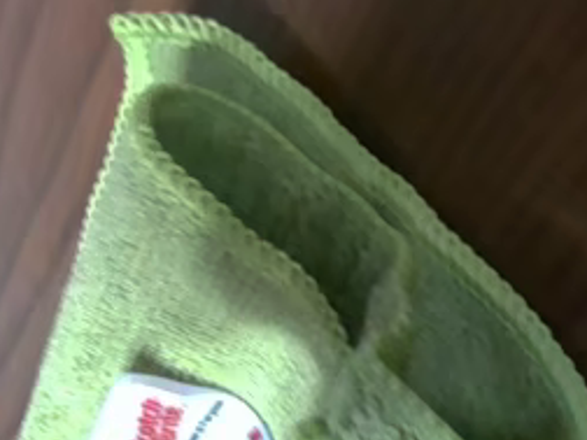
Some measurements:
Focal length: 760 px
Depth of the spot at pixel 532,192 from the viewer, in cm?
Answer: Approximately 10.0 centimetres.
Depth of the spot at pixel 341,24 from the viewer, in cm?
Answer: Approximately 12.1 centimetres.
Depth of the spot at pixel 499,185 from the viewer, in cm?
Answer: Approximately 10.4 centimetres.
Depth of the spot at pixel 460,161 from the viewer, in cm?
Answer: Approximately 10.8 centimetres.
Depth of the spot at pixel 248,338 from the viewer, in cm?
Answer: Approximately 10.9 centimetres.
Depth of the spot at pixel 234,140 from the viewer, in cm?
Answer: Approximately 11.3 centimetres.
